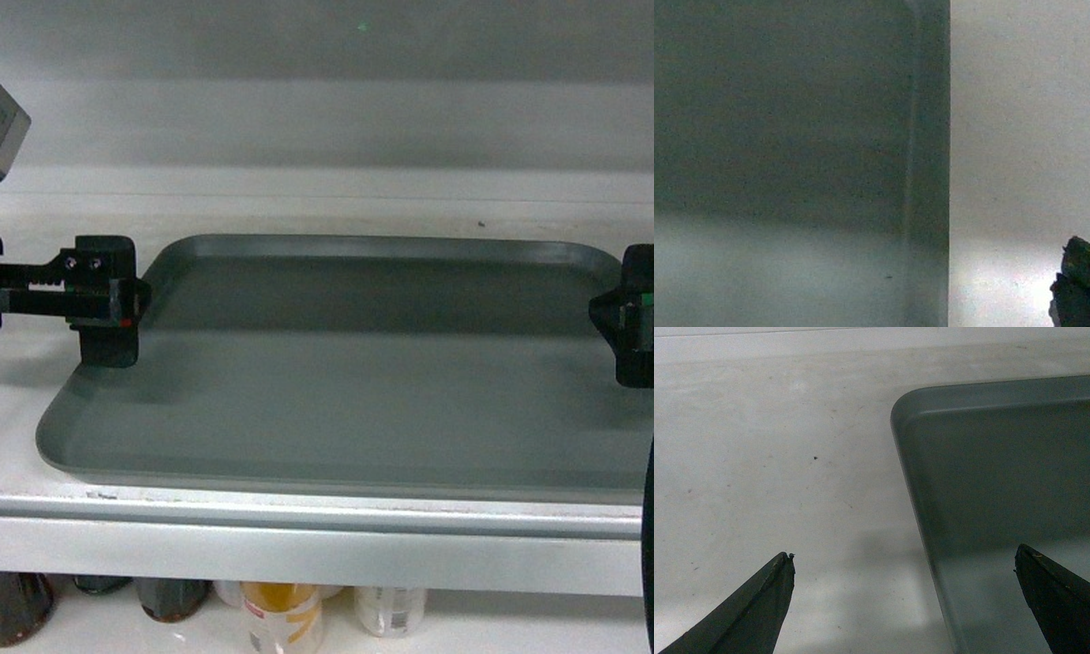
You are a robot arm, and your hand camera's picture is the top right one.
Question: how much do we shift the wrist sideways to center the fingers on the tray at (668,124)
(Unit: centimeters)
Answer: 5.5 cm left.

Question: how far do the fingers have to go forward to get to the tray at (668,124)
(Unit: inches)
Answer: 2.8 in along the approach axis.

